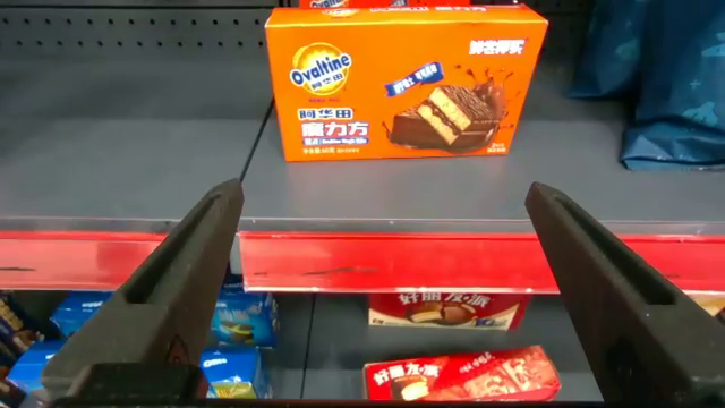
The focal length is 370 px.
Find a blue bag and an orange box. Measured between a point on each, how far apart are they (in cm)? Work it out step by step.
Blue bag: pixel (675, 134), depth ≈ 30.2 cm
Orange box: pixel (401, 79), depth ≈ 30.2 cm
Difference in the image plane ≈ 23.0 cm
Depth difference = 30.2 - 30.2 = 0.0 cm
Distance = √(difference in the image plane² + depth difference²) = √(23.0² + 0.0²) = 23.0 cm
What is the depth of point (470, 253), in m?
0.257
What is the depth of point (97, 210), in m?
0.256
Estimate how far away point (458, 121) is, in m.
0.327
